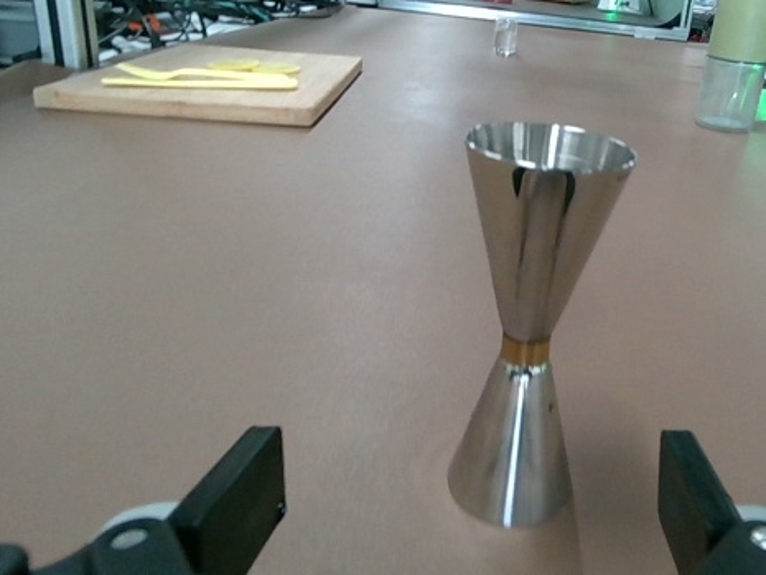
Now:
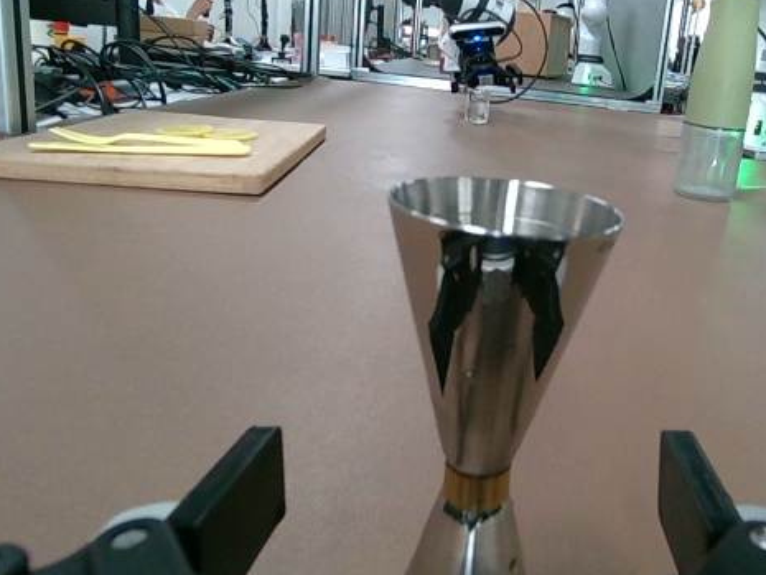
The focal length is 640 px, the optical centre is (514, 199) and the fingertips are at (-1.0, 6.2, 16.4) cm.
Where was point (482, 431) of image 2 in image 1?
[531, 310]
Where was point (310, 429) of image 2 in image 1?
[383, 321]
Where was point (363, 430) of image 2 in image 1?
[426, 323]
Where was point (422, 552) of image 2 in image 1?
[486, 396]
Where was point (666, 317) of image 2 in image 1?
[682, 237]
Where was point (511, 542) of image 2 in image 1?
[550, 392]
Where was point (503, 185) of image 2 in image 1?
[547, 129]
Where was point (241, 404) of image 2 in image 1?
[323, 302]
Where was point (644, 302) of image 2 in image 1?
[663, 224]
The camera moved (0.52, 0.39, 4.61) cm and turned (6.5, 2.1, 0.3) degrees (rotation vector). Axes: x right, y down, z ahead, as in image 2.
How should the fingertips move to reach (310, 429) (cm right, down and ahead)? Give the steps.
Same point in image 1: (383, 321)
Lens distortion: small
Without the rotation = (383, 321) rotated by (-6.5, -2.1, -0.3) degrees = (355, 400)
Parallax in x = 355 - 310 = 45 px
Pixels from centre = 355 - 514 = -159 px
Depth = (focal length * move right - pixels from centre * move ahead) / parallax = (640 * 0.52 - (-159) * 4.61) / 45 = (332.8 - (-732.99)) / 45 = 1065.79 / 45 = 23.7 cm
Right of the camera = (x - centre x) * depth / focal length = (310 - 514) * 23.7 / 640 = -7.6 cm
Down from the camera = (y - centre y) * depth / focal length = (429 - 199) * 23.7 / 640 = 8.5 cm
From the fingertips = (right, down, depth) - fingertips = (-7.6, 8.5, 23.7) - (-1.0, 6.2, 16.4) = (-6.6, 2.3, 7.3) cm
Between the fingers? no
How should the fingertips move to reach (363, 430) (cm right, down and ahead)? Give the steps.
Same point in image 1: (426, 323)
Lens distortion: small
Without the rotation = (426, 323) rotated by (-6.5, -2.1, -0.3) degrees = (400, 402)
Parallax in x = 400 - 363 = 37 px
Pixels from centre = 400 - 514 = -114 px
Depth = (focal length * move right - pixels from centre * move ahead) / parallax = (640 * 0.52 - (-114) * 4.61) / 37 = (332.8 - (-525.54)) / 37 = 858.34 / 37 = 23.2 cm
Right of the camera = (x - centre x) * depth / focal length = (363 - 514) * 23.2 / 640 = -5.5 cm
Down from the camera = (y - centre y) * depth / focal length = (430 - 199) * 23.2 / 640 = 8.4 cm
From the fingertips = (right, down, depth) - fingertips = (-5.5, 8.4, 23.2) - (-1.0, 6.2, 16.4) = (-4.5, 2.2, 6.8) cm
Between the fingers? no
